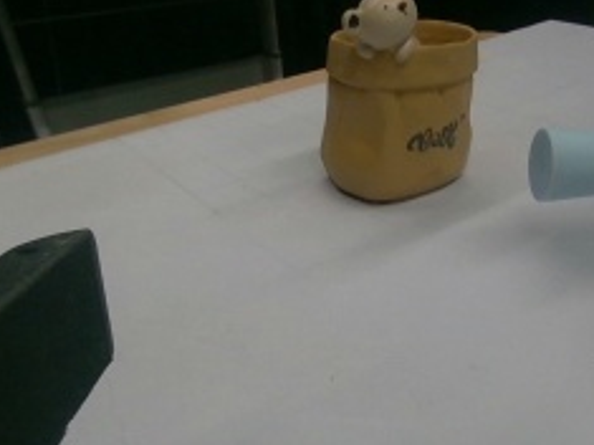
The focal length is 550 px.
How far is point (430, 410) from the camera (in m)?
0.178
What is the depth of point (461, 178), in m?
0.318
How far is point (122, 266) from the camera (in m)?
0.255
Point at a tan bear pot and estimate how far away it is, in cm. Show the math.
Position in the image: (398, 104)
Endpoints: (326, 106), (468, 115)
Span in the image = sqrt((468 - 326)**2 + (115 - 106)**2) = 142 px
True span ~ 7.4 cm
Depth = focal length * true span / span in the image = 550 * 7.4 / 142 = 28.7 cm
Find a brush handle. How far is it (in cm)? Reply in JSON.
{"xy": [585, 163], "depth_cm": 22.1}
